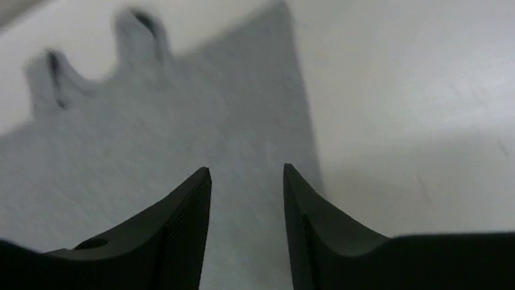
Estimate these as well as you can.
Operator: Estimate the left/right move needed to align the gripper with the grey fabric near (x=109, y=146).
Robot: 13.1 centimeters left.
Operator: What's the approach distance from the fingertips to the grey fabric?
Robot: 11.8 centimeters.
